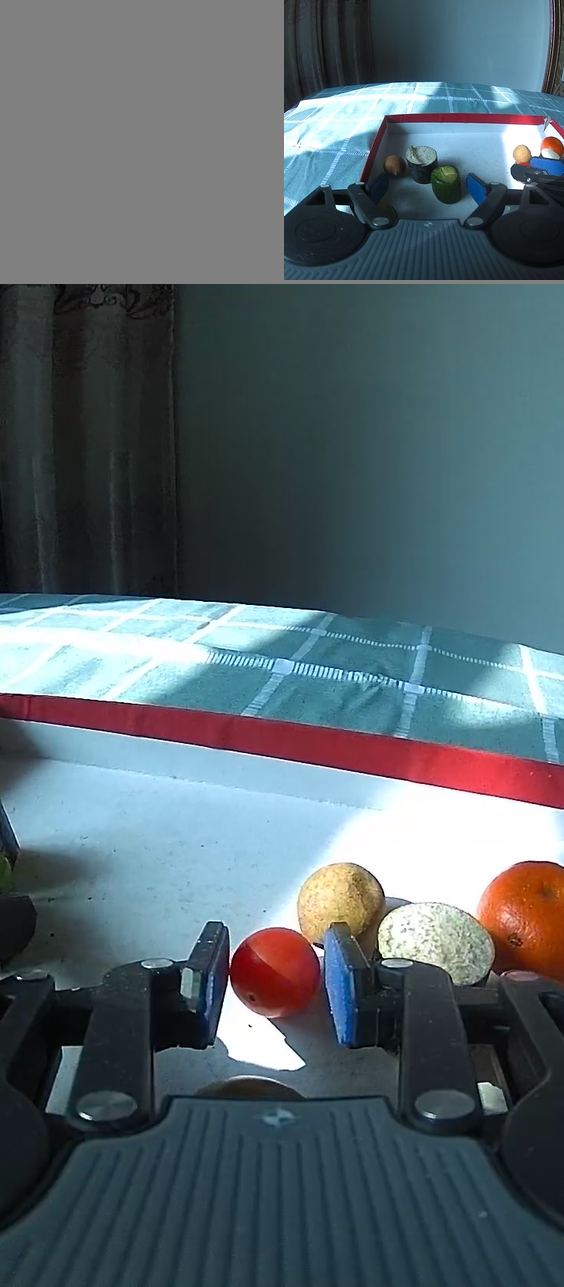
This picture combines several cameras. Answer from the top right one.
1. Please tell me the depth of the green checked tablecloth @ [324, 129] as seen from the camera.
Approx. 28.0 centimeters.
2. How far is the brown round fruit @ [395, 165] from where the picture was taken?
Approx. 17.6 centimeters.
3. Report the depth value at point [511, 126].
Approx. 25.8 centimeters.
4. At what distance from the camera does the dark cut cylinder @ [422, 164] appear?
Approx. 16.3 centimeters.
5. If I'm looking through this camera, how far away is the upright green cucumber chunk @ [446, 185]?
Approx. 14.5 centimeters.
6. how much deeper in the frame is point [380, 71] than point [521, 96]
Approx. 67.0 centimeters.
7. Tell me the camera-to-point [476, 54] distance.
Approx. 86.6 centimeters.
